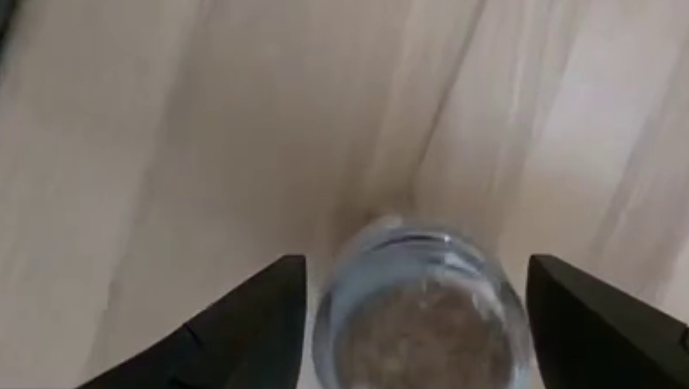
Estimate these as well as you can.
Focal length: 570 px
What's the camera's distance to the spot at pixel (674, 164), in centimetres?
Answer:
The distance from the camera to the spot at pixel (674, 164) is 14.2 centimetres.
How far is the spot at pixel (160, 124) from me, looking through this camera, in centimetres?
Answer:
Relative to the camera, the spot at pixel (160, 124) sits at a depth of 14.8 centimetres.
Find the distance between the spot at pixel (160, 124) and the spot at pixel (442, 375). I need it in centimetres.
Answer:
Measured in 3D, the distance from the spot at pixel (160, 124) to the spot at pixel (442, 375) is 9.6 centimetres.
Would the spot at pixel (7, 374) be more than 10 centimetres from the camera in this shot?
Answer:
yes
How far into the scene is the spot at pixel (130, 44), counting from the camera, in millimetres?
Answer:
The spot at pixel (130, 44) has a depth from the camera of 145 millimetres.
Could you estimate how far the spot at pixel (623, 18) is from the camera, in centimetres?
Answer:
The spot at pixel (623, 18) is at a depth of 13.7 centimetres.
